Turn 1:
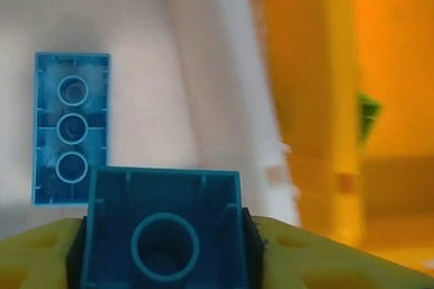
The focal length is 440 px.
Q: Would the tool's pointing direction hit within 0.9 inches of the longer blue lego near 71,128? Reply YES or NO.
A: NO
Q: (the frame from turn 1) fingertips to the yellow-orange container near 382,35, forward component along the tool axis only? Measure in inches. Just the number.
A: 5.9
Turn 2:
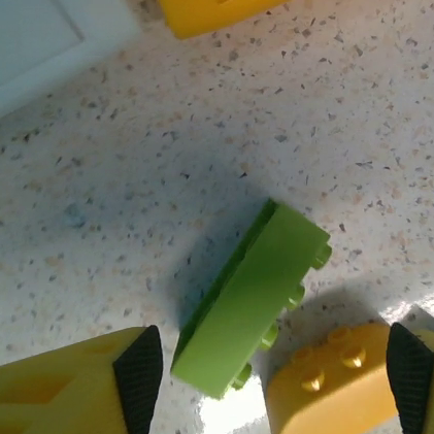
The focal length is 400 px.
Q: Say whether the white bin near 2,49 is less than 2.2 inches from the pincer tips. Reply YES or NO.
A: NO
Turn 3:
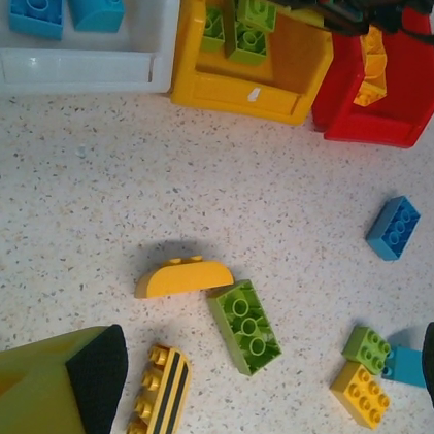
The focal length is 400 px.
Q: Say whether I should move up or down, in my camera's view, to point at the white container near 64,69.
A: up
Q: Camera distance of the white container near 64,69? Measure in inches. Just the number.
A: 9.9
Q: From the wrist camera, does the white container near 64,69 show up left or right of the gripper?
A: left
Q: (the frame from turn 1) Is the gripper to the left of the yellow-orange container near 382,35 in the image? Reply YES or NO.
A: YES
